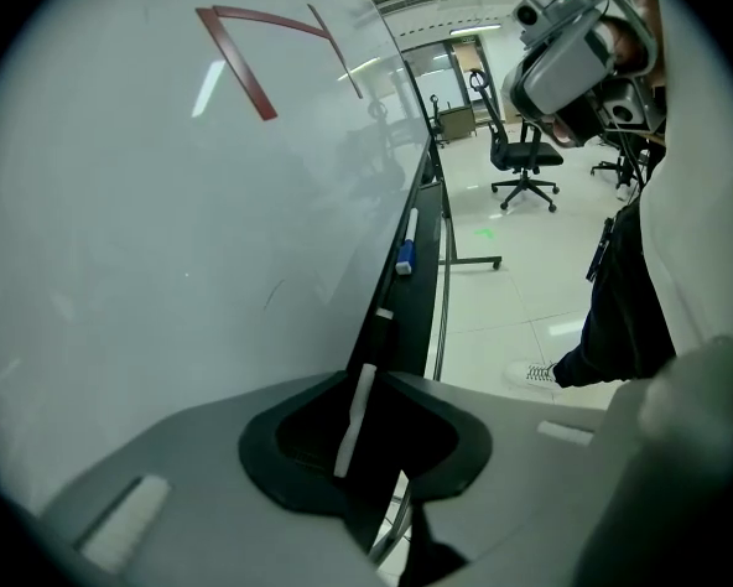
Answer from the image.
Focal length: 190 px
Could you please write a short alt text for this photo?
A gripper's wide-angle view of a whiteboard and its ledge in an office-like room.

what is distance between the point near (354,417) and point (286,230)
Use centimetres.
11.5

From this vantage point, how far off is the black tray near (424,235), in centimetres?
19.2

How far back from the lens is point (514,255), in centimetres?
107.9

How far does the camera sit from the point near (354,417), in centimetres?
10.8

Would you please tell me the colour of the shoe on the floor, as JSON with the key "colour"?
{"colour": "white"}

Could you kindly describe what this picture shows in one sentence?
A gripper is held beside a whiteboard with red strips on it, while a person in dark trousers stands to the right and an office chair sits on the pale floor behind.

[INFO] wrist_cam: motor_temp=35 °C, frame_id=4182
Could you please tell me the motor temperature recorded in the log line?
It was 35 °C.

